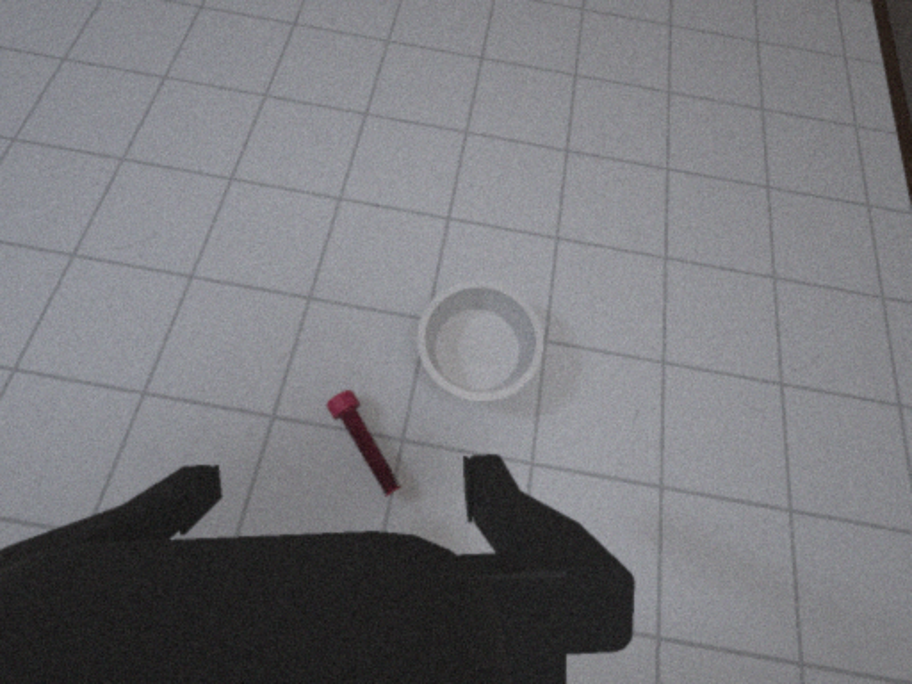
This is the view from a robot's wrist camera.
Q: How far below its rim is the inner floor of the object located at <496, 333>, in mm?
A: 14 millimetres
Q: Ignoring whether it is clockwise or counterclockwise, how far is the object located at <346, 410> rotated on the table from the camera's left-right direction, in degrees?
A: 57 deg
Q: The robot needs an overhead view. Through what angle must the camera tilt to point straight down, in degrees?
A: 19 deg
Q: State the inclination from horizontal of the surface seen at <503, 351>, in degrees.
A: 0 deg
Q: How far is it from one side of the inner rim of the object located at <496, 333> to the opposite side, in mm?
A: 47 millimetres
